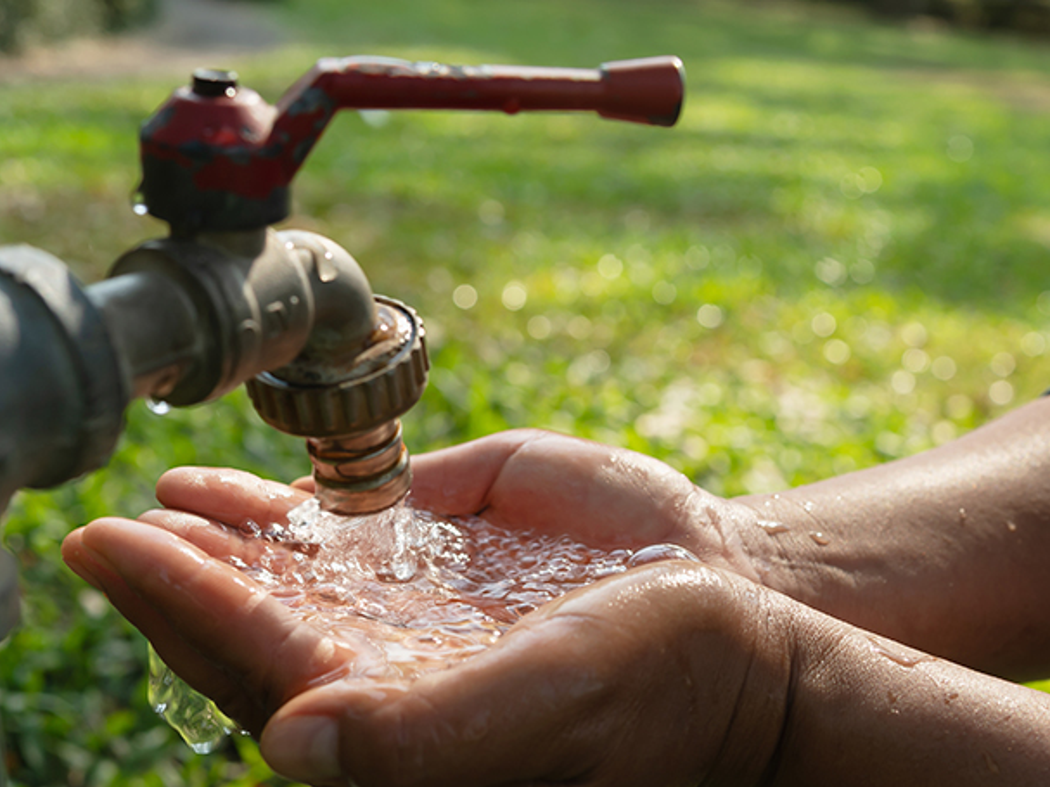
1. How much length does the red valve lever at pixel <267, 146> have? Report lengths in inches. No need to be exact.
4 inches
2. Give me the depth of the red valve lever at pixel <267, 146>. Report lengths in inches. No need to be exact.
13 inches
